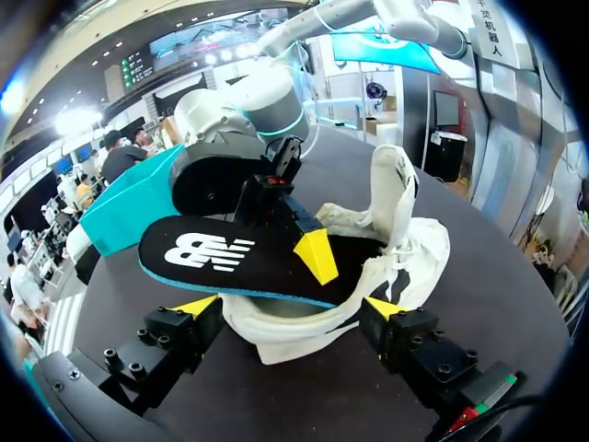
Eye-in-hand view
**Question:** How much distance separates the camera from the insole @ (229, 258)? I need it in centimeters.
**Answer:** 12.2 cm

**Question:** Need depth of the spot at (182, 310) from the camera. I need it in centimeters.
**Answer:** 7.5 cm

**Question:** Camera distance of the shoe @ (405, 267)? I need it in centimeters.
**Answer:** 16.1 cm

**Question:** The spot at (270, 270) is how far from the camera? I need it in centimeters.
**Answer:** 12.9 cm

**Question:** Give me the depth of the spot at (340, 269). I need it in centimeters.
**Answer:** 15.6 cm

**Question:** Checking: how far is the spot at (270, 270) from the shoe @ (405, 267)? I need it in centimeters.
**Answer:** 12.7 cm

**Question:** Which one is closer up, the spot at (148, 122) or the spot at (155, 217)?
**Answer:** the spot at (155, 217)

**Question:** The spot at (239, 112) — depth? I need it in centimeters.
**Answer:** 22.6 cm

